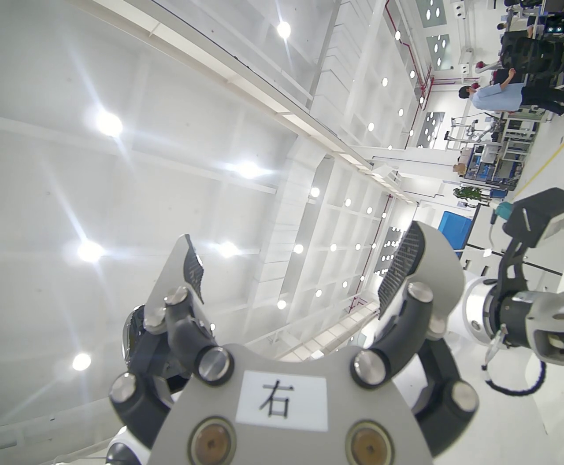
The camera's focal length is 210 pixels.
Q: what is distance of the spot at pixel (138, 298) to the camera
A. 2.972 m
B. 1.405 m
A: A.
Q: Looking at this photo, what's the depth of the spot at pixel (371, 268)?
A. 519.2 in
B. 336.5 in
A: B.
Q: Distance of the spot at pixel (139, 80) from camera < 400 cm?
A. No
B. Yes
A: B.
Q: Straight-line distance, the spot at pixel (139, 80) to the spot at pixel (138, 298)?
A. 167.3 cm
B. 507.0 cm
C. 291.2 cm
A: C.
